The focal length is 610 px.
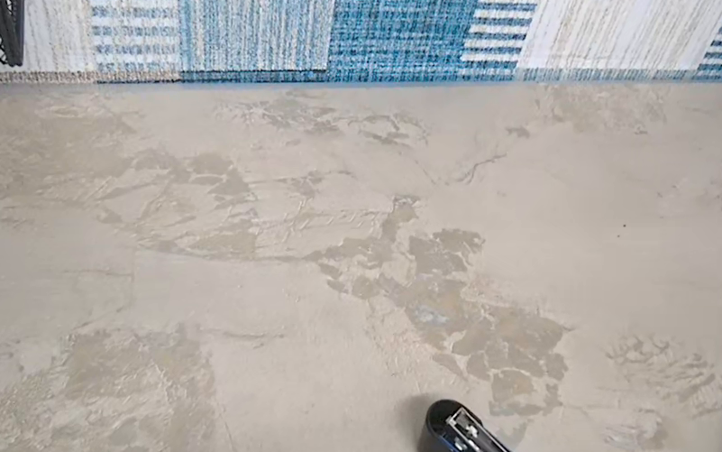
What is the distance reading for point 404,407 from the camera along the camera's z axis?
0.33 metres

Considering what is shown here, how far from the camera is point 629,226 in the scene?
490mm

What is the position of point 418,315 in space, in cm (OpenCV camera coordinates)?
(3.5, 5.4, 37.9)

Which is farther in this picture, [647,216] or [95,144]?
[647,216]

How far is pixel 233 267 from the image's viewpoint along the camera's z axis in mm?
377

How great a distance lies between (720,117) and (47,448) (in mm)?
689

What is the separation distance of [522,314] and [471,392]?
7.6cm

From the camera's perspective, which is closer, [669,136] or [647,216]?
[647,216]

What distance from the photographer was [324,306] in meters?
0.37

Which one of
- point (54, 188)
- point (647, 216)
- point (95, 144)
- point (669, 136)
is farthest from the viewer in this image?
point (669, 136)

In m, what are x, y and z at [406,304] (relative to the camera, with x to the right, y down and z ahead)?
(0.028, 0.048, 0.383)

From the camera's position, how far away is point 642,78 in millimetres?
728

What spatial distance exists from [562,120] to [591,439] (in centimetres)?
33.2

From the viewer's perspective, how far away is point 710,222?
519 mm

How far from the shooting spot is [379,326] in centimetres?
36.6

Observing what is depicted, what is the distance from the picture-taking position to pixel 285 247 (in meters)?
0.40

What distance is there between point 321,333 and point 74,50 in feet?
1.01

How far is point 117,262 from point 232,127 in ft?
0.50

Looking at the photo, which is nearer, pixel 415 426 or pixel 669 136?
pixel 415 426

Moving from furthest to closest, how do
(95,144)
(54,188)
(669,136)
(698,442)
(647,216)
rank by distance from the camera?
1. (669,136)
2. (647,216)
3. (95,144)
4. (54,188)
5. (698,442)

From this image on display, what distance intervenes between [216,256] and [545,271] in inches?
8.99

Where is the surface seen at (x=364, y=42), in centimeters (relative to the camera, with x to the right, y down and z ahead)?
(0.3, -15.2, 58.1)

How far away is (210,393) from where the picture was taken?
1.024 ft
